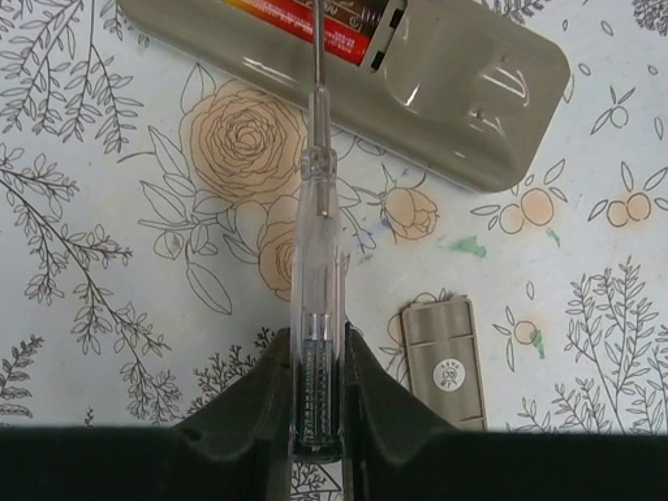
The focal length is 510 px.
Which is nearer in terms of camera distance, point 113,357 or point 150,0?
point 150,0

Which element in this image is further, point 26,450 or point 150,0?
point 150,0

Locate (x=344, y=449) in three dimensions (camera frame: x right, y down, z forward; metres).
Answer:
(0.002, 0.040, 0.102)

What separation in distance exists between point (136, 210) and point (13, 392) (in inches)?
2.79

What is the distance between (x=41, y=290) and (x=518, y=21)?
0.177 metres

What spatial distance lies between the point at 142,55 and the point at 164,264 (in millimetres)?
66

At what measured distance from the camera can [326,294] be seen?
0.368ft

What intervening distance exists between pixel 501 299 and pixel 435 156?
5.5cm

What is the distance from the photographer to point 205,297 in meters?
0.164

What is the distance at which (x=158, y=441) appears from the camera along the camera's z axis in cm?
3.4

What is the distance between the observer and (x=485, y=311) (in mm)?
174

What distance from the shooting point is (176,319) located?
16.3 cm

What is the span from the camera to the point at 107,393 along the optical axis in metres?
0.162

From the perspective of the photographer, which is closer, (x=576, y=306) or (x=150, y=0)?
(x=150, y=0)

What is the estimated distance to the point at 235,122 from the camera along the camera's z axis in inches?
6.44

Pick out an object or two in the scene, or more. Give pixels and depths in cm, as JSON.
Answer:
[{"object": "screwdriver", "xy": [313, 217], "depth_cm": 11.6}, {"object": "remote control", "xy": [481, 81], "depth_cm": 15.0}, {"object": "floral counter", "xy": [64, 283], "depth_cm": 16.0}, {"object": "batteries", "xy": [292, 16], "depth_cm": 14.5}]

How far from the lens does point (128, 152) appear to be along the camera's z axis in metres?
0.160

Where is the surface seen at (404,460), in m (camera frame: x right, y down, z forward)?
(0.006, 0.018, 0.043)
